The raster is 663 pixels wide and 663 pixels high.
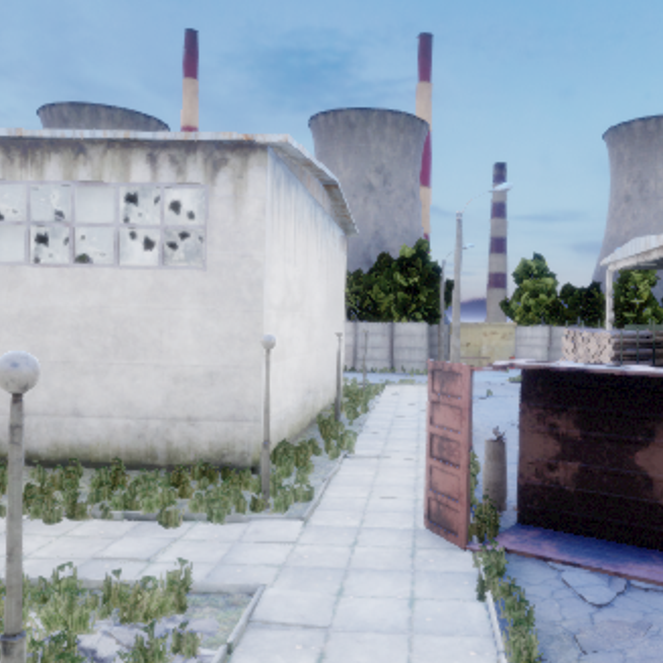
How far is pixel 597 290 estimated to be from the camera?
57.5 m

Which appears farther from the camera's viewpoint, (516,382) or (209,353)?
(516,382)

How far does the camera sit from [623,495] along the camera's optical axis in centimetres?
1044

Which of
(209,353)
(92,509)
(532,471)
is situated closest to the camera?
(532,471)

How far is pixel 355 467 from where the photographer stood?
661 inches

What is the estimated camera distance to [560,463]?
1111cm

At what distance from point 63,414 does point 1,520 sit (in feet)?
15.1

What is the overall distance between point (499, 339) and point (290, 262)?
4008 centimetres

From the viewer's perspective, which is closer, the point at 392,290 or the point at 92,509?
the point at 92,509

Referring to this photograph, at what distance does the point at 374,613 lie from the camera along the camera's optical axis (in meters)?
8.38

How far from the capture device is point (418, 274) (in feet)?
173

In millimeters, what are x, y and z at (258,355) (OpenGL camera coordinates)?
(-1675, -607, -16038)

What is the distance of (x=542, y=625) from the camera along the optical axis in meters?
7.90

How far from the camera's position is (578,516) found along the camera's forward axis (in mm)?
10900

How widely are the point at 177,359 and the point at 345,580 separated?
8418 millimetres

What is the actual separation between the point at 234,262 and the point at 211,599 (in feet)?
29.2

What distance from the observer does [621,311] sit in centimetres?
5666

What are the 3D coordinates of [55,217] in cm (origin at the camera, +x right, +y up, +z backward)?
(-1248, 521, -3173)

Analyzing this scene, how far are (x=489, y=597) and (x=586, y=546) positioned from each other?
286 centimetres

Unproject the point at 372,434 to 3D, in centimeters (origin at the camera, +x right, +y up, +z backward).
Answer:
(145, -347, -2162)

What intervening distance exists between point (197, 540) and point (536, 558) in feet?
18.5

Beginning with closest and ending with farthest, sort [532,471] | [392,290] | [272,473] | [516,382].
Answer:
[532,471] → [272,473] → [516,382] → [392,290]
